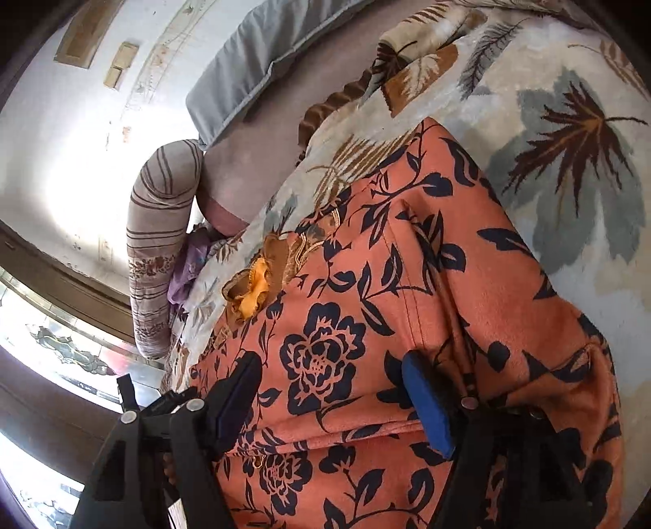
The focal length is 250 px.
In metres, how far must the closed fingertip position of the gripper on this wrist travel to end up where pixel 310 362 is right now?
0.034

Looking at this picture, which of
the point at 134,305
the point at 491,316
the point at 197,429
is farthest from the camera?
the point at 134,305

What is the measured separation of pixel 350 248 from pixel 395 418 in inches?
4.49

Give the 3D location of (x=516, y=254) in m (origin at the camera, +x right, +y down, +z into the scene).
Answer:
(0.077, -0.013, 0.081)

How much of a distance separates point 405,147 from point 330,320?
0.451ft

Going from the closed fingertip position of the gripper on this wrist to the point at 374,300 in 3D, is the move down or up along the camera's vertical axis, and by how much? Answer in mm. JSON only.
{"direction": "up", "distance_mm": 28}

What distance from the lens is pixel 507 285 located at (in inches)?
3.24

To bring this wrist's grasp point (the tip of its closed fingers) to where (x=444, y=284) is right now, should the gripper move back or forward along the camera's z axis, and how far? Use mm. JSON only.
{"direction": "back", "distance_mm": 20}

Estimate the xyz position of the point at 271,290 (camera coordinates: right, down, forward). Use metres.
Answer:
(-0.060, 0.004, 0.253)

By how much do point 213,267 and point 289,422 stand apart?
49.8 cm

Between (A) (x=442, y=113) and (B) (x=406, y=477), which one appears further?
(A) (x=442, y=113)

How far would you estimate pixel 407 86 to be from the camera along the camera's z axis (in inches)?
9.27

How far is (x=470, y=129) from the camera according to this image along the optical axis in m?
0.138

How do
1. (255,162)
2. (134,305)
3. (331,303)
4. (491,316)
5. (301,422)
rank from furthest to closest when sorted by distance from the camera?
(134,305) > (255,162) > (331,303) > (301,422) > (491,316)

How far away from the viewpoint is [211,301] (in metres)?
0.493

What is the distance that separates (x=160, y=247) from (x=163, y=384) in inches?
18.91

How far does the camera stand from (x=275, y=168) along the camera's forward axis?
43.3cm

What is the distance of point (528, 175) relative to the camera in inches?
3.83

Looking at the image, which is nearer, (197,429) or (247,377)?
(197,429)

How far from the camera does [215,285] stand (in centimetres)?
50.7

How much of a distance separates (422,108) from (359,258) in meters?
0.188

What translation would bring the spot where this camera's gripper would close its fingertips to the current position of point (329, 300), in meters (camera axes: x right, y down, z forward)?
(-0.002, -0.027, 0.039)

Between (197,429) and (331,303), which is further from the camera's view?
(331,303)

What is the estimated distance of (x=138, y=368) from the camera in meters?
0.900

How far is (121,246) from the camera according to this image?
87.1 centimetres

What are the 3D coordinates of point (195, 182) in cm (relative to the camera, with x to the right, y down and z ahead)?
(-28.1, -21.7, 43.6)

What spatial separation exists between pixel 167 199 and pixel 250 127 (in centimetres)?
20.6
